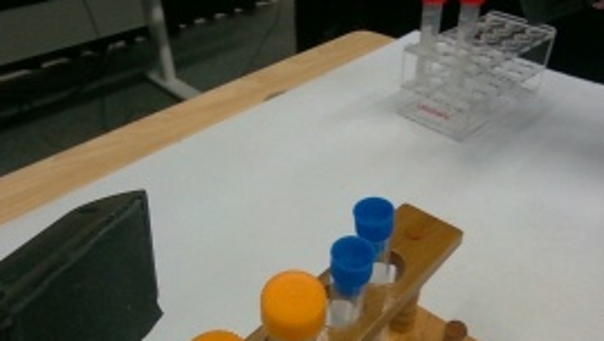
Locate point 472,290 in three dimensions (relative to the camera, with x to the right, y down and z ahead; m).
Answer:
(0.112, 0.079, 0.308)

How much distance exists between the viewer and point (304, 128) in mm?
483

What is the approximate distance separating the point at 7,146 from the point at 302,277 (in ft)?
5.746

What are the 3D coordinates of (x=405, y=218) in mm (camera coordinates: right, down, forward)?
(52, 24, 240)

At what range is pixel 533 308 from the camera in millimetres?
293

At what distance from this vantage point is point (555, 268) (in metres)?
0.320

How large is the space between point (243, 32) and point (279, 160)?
7.038ft

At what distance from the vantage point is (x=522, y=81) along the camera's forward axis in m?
0.495

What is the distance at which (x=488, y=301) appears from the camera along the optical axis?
0.982 feet

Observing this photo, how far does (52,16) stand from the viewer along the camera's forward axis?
1622 millimetres

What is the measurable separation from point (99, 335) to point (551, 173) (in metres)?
0.415

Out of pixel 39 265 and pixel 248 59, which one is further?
pixel 248 59

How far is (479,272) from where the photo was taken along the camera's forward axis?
32.1 cm

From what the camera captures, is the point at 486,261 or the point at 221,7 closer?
the point at 486,261

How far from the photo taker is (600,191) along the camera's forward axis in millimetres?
386

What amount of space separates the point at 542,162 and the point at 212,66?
1.858m

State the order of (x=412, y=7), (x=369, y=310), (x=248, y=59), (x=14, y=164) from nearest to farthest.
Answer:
(x=369, y=310), (x=412, y=7), (x=14, y=164), (x=248, y=59)

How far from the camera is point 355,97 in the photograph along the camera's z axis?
53.5 centimetres

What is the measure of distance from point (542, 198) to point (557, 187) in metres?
0.023

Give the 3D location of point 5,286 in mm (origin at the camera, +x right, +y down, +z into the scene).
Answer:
(-36, 14, 62)

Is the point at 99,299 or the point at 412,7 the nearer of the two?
the point at 99,299

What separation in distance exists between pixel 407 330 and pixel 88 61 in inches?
85.52

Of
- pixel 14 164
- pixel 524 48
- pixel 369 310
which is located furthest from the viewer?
pixel 14 164
